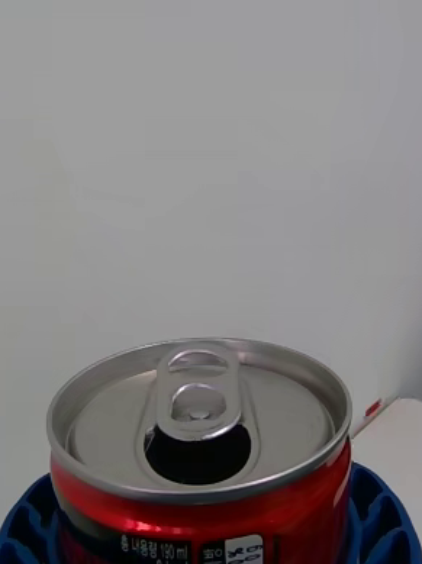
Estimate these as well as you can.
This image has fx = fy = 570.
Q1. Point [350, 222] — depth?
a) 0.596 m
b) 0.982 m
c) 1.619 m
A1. a)

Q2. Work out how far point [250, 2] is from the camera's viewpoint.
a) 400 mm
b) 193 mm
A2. a)

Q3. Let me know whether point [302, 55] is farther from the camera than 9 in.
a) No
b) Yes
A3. b)

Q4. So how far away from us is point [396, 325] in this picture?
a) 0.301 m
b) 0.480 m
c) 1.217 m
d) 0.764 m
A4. d)

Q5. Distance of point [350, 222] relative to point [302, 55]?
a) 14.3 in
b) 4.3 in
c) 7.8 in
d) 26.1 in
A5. c)

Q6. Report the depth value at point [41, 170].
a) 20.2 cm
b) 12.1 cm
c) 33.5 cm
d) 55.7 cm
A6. c)

